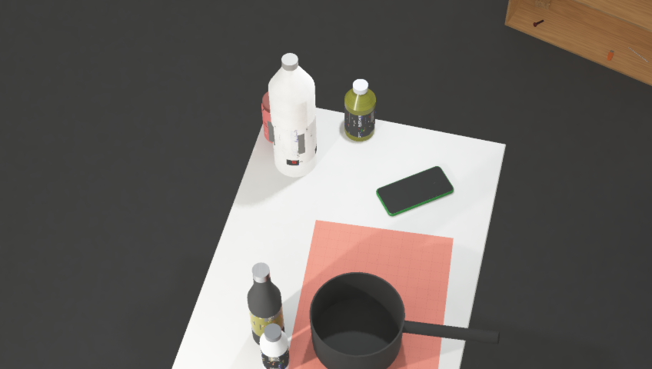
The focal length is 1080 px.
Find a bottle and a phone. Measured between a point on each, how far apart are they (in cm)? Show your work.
Bottle: at (360, 111), depth ≈ 216.4 cm
Phone: at (414, 191), depth ≈ 216.2 cm
Gap in the image plane ≈ 19.3 cm
Depth gap = 216.4 - 216.2 = 0.2 cm
Straight-line distance = √(gap in the image plane² + depth gap²) = √(19.3² + 0.2²) = 19.3 cm
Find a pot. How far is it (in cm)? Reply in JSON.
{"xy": [369, 324], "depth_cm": 199.7}
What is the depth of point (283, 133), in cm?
208.3
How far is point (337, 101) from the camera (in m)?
3.421
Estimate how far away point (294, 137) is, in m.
2.088
